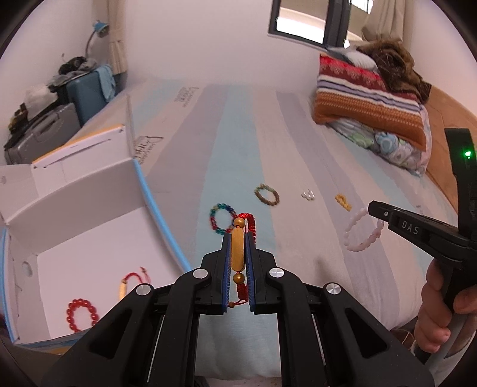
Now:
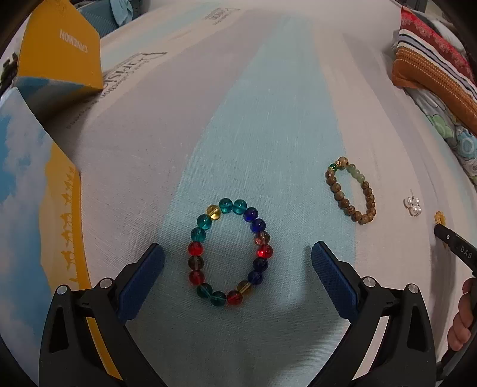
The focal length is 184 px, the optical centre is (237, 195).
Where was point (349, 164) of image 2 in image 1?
[266, 186]
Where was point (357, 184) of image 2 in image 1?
[270, 192]
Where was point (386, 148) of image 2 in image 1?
[291, 173]
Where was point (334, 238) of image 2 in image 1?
[260, 210]
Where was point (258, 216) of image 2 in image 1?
[230, 207]
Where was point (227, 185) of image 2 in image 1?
[218, 200]
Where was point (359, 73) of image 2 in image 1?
[284, 128]
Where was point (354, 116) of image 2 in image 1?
[272, 162]
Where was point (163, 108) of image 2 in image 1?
[181, 174]
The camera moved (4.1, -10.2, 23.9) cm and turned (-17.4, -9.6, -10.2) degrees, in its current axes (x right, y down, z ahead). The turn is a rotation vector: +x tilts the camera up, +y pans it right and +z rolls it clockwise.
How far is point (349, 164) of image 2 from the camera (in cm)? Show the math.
In image 1: (266, 186)
Lens distortion: too large to triangulate
Estimated depth ~ 16.1 cm
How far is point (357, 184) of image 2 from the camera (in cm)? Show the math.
In image 1: (270, 192)
Lens distortion: too large to triangulate
Estimated depth ~ 15.2 cm
